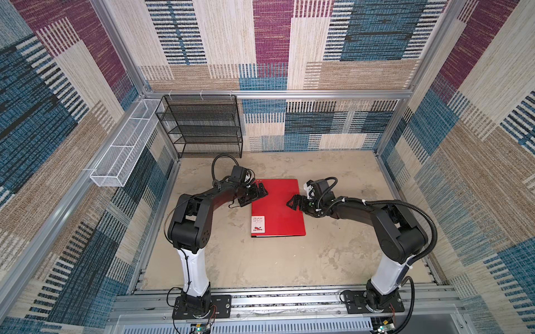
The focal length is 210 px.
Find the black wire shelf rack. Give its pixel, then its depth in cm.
(198, 126), 112.3 cm
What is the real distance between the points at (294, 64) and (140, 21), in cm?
58.5
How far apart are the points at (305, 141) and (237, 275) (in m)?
0.78
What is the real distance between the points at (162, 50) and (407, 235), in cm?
102.5
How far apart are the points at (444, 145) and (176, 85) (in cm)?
112.3
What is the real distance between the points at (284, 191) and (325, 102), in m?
0.49
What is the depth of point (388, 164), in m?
1.19
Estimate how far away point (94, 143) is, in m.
0.69
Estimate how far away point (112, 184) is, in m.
0.66
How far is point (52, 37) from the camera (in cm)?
56.0
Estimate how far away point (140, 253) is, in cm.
92.0
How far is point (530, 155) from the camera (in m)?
0.53
